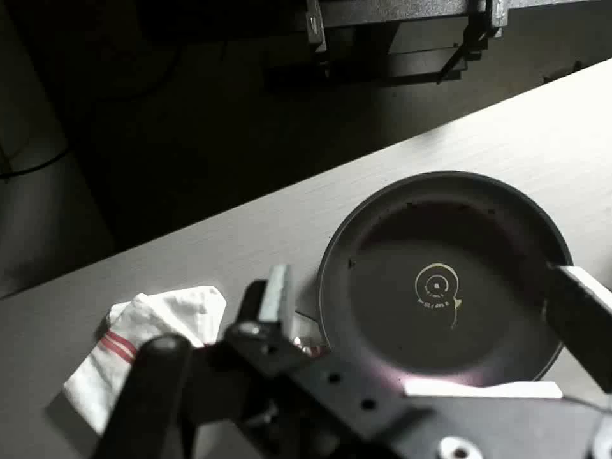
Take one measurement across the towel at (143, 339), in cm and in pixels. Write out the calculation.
Physical size ≈ 26.3 cm
Endpoints: (69, 401), (209, 285)
Size in the image = √((209 − 69)² + (401 − 285)²) = 182 px
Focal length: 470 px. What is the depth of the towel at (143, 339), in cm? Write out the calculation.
Distance from the camera = focal length × physical size ÷ size in the image = 470 × 26.3 ÷ 182 = 67.9 cm
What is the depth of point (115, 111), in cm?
151.8
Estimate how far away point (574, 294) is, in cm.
14.5
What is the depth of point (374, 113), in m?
1.49
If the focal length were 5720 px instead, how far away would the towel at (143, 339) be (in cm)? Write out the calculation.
Distance from the camera = focal length × physical size ÷ size in the image = 5720 × 26.3 ÷ 182 = 826.6 cm
